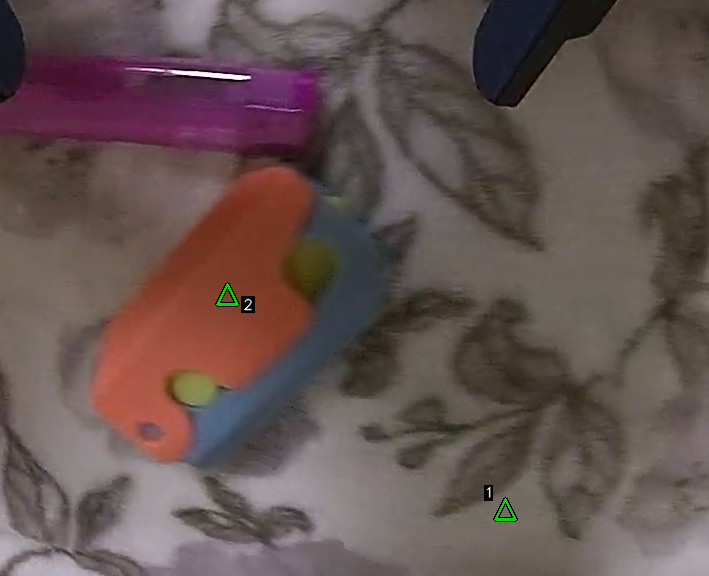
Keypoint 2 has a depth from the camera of 12.0 cm.
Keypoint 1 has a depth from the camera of 15.9 cm.
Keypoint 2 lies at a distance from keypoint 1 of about 10.1 cm.
